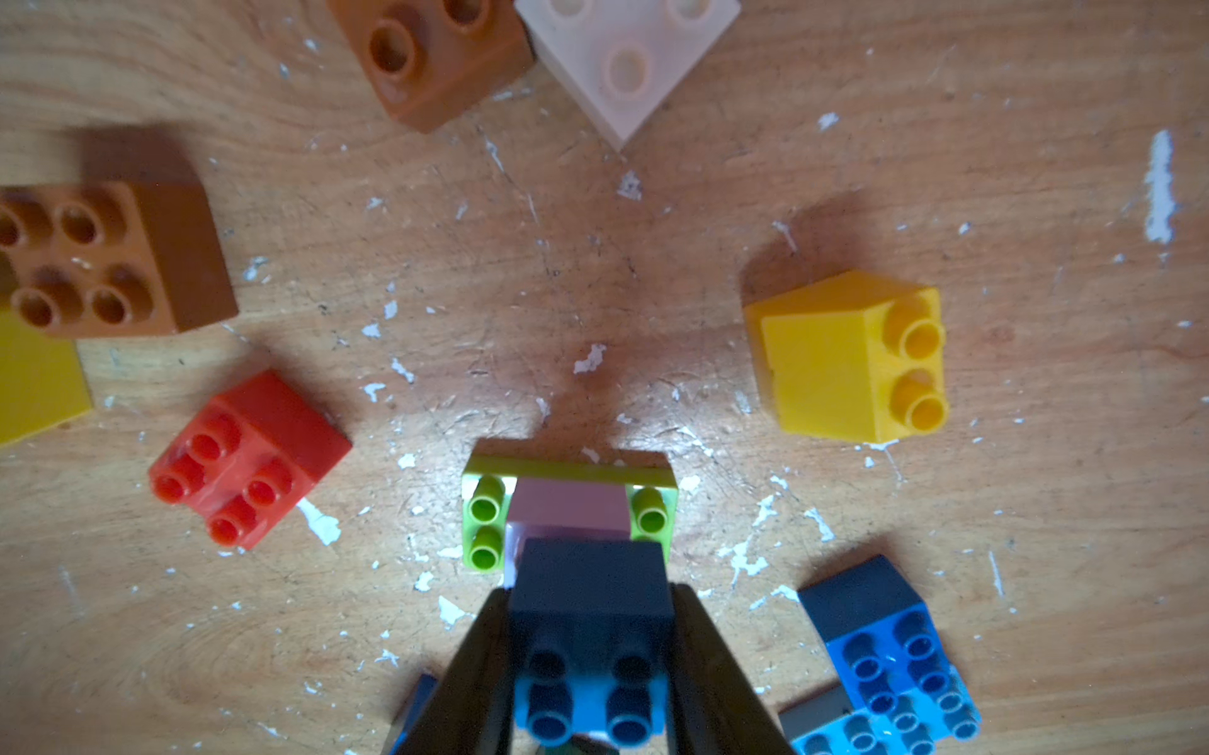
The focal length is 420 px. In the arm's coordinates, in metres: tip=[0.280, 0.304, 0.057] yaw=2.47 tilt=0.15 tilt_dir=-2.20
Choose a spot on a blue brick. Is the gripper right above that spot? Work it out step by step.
Blue brick: pixel (591, 692)
Where the gripper would land: (594, 609)
Error right in the picture ≈ -0.001 m
Error up in the picture ≈ 0.002 m
Picture right, in the arm's axes = (cos(yaw), sin(yaw)) = (cos(2.47), sin(2.47)) = (-0.783, 0.622)
Picture up, in the arm's axes = (-sin(yaw), cos(yaw)) = (-0.622, -0.783)
Move = error right * picture right + error up * picture up = -0.001 * (-0.783, 0.622) + 0.002 * (-0.622, -0.783) = (0.000, -0.002) m
Goal = tip + move = (0.280, 0.304) + (0.000, -0.002) = (0.280, 0.302) m
Length of the move = sqrt(0.000^2 + (-0.002)^2) = 0.002 m
Lined up (within 0.02 m)? 0.002 < 0.02, so yes
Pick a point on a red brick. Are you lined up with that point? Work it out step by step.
Red brick: pixel (249, 458)
Where the gripper would land: (594, 609)
Error right in the picture ≈ -0.090 m
Error up in the picture ≈ 0.022 m
Picture right, in the arm's axes = (cos(yaw), sin(yaw)) = (cos(2.47), sin(2.47)) = (-0.783, 0.622)
Picture up, in the arm's axes = (-sin(yaw), cos(yaw)) = (-0.622, -0.783)
Move = error right * picture right + error up * picture up = -0.090 * (-0.783, 0.622) + 0.022 * (-0.622, -0.783) = (0.057, -0.073) m
Goal = tip + move = (0.280, 0.304) + (0.057, -0.073) = (0.337, 0.231) m
Length of the move = sqrt(0.057^2 + (-0.073)^2) = 0.093 m
Lined up (within 0.02 m)? 0.093 >= 0.02, so no
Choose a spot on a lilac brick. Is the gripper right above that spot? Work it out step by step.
Lilac brick: pixel (565, 506)
Where the gripper would land: (594, 609)
Error right in the picture ≈ -0.009 m
Error up in the picture ≈ 0.011 m
Picture right, in the arm's axes = (cos(yaw), sin(yaw)) = (cos(2.47), sin(2.47)) = (-0.783, 0.622)
Picture up, in the arm's axes = (-sin(yaw), cos(yaw)) = (-0.622, -0.783)
Move = error right * picture right + error up * picture up = -0.009 * (-0.783, 0.622) + 0.011 * (-0.622, -0.783) = (0.000, -0.014) m
Goal = tip + move = (0.280, 0.304) + (0.000, -0.014) = (0.280, 0.290) m
Length of the move = sqrt(0.000^2 + (-0.014)^2) = 0.014 m
Lined up (within 0.02 m)? 0.014 < 0.02, so yes
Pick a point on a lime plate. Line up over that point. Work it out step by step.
Lime plate: pixel (484, 524)
Where the gripper would land: (594, 609)
Error right in the picture ≈ -0.033 m
Error up in the picture ≈ -0.003 m
Picture right, in the arm's axes = (cos(yaw), sin(yaw)) = (cos(2.47), sin(2.47)) = (-0.783, 0.622)
Picture up, in the arm's axes = (-sin(yaw), cos(yaw)) = (-0.622, -0.783)
Move = error right * picture right + error up * picture up = -0.033 * (-0.783, 0.622) + (-0.003) * (-0.622, -0.783) = (0.028, -0.018) m
Goal = tip + move = (0.280, 0.304) + (0.028, -0.018) = (0.308, 0.286) m
Length of the move = sqrt(0.028^2 + (-0.018)^2) = 0.033 m
Lined up before the move (within 0.02 m)? 0.033 >= 0.02, so no
